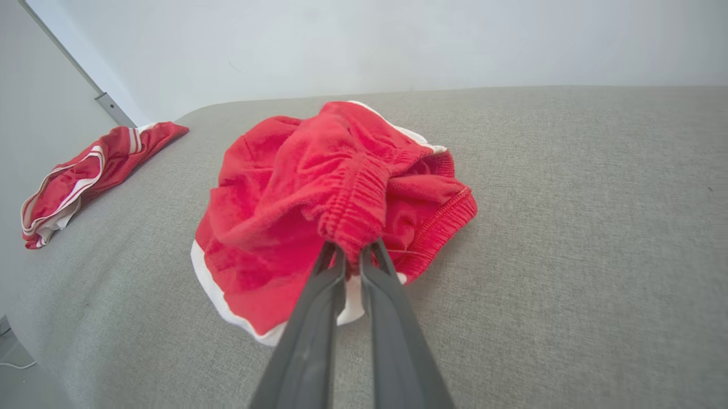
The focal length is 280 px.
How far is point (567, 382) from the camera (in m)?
0.13
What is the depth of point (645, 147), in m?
0.20
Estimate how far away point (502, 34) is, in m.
0.41
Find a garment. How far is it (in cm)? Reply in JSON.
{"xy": [82, 178], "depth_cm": 37.8}
